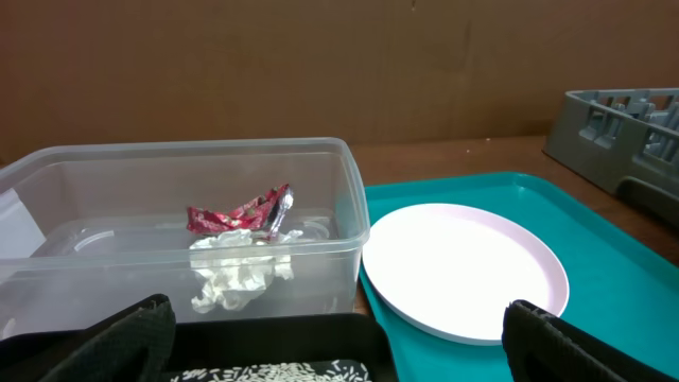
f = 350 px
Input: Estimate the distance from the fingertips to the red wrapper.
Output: 25.4 centimetres
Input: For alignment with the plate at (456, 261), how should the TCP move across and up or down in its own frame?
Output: 11.7 centimetres to the right and 14.2 centimetres down
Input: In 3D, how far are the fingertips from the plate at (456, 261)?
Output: 27.9 centimetres
